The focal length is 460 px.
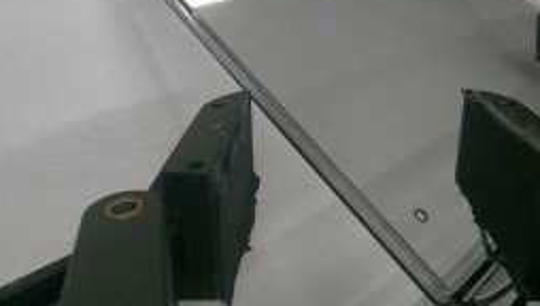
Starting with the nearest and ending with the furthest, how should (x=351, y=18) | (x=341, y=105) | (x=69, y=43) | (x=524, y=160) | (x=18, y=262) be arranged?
(x=524, y=160)
(x=18, y=262)
(x=69, y=43)
(x=341, y=105)
(x=351, y=18)

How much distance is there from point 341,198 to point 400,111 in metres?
0.053

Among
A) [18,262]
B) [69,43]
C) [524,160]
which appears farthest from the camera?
[69,43]

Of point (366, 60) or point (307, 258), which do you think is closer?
point (307, 258)

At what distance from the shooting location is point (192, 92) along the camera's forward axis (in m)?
0.127

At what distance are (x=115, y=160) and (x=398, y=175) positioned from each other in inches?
3.21

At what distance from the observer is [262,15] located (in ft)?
0.508

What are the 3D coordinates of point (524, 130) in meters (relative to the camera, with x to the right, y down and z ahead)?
(0.041, -0.004, 0.071)

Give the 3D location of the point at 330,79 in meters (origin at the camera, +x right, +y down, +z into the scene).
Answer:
(0.021, -0.025, 0.153)

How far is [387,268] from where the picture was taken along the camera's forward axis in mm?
123

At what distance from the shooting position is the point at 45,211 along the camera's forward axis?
9.7 cm

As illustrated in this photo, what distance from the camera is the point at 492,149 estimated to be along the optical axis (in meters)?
0.079

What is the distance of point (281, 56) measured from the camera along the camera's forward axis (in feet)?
0.483

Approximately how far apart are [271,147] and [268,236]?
0.079ft

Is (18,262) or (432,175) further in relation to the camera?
(432,175)

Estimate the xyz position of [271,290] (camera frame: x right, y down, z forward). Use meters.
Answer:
(0.001, 0.032, 0.111)

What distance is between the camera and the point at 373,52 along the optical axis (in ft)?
0.566

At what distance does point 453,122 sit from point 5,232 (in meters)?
0.146

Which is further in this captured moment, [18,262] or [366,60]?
[366,60]

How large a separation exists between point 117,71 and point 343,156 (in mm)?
66

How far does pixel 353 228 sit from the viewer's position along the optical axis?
0.125 meters

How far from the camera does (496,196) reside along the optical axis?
0.077 m
